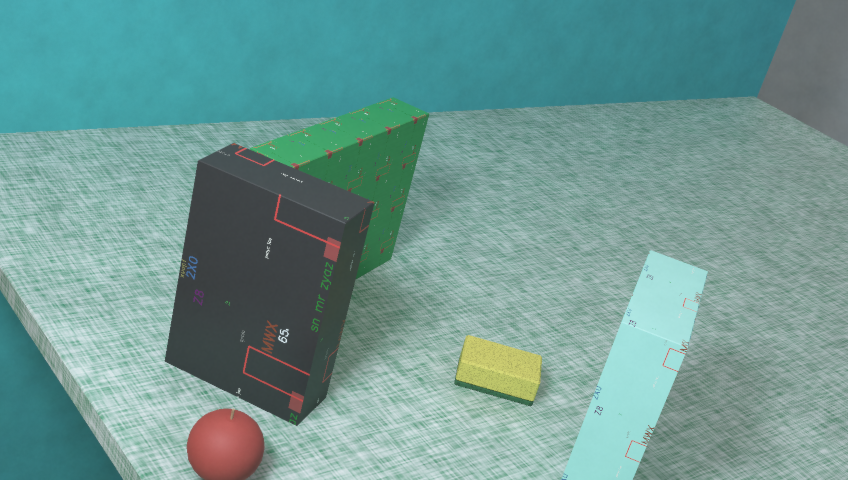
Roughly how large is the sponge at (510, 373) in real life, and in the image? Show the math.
Actual size ≈ 9.1 cm
Edge pixels: (459, 359), (539, 382)
Size in the image = sqrt((539 - 459)^2 + (382 - 359)^2) = 83 px
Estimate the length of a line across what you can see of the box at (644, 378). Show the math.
Actual size ≈ 6.0 cm
Edge pixels: (605, 364), (669, 388)
Size in the image = sqrt((669 - 605)^2 + (388 - 364)^2) = 68 px
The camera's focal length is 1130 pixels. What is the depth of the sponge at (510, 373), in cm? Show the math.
Distance from the camera = focal length * actual size / size in the image = 1130 * 9.1 / 83 = 123.9 cm
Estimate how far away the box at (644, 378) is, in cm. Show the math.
Distance from the camera = focal length * actual size / size in the image = 1130 * 6.0 / 68 = 99.7 cm
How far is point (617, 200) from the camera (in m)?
1.809
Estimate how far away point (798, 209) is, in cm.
197.3
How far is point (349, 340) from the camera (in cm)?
126.2
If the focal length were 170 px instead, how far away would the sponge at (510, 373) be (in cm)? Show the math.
Distance from the camera = focal length * actual size / size in the image = 170 * 9.1 / 83 = 18.6 cm
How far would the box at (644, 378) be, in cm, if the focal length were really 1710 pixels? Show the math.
Distance from the camera = focal length * actual size / size in the image = 1710 * 6.0 / 68 = 150.9 cm
